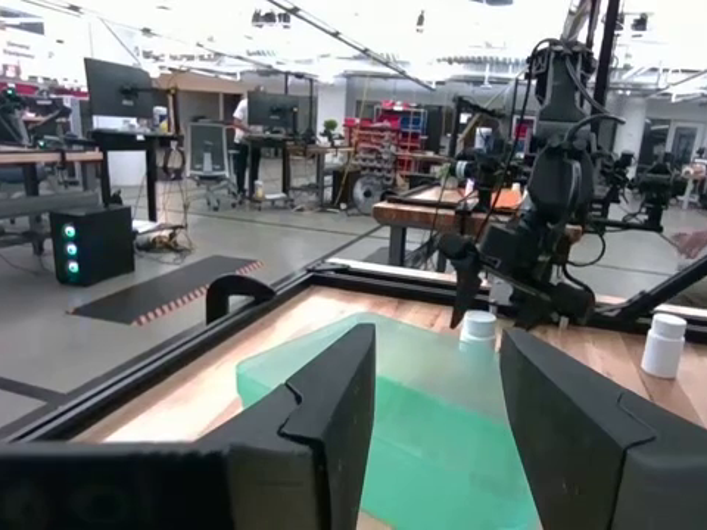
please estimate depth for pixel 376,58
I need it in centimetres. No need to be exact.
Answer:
Around 499 centimetres.
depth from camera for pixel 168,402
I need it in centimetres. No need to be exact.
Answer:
Around 49 centimetres.
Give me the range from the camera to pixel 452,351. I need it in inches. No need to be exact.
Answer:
Around 19 inches.
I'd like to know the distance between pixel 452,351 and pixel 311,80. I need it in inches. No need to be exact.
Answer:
Around 205 inches.
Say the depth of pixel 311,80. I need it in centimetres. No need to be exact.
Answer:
Around 523 centimetres.
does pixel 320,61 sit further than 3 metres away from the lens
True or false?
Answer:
True.
